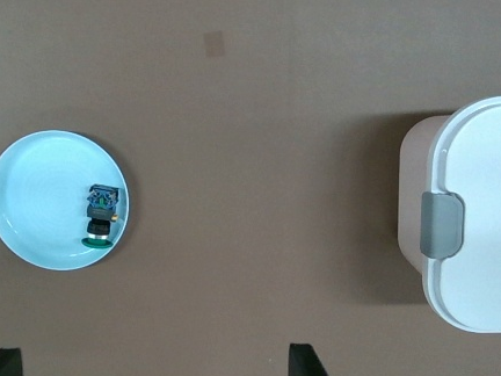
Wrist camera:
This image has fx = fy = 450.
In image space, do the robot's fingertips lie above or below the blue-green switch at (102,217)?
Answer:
In the frame, the robot's fingertips are below the blue-green switch at (102,217).
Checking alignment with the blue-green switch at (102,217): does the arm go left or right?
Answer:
I'm going with left.
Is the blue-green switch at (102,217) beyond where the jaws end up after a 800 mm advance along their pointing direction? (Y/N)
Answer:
N.
